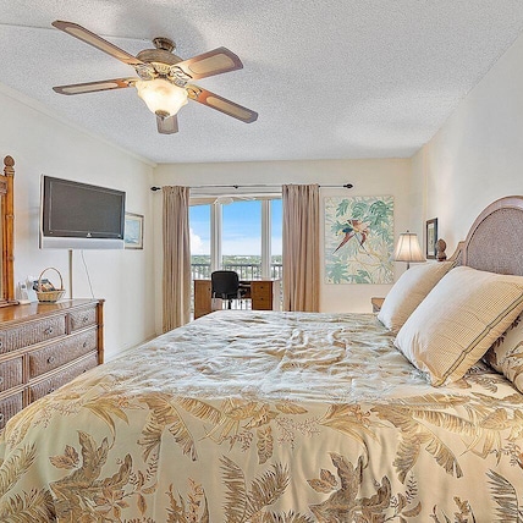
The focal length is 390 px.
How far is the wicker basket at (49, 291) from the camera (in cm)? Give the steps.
Endpoints: (50, 266), (50, 303)
Physical size ≈ 28.9 cm
Size in pixels = 303 - 266 = 37 px
Depth = focal length · physical size / size in pixels = 390 · 28.9 / 37 = 304.6 cm
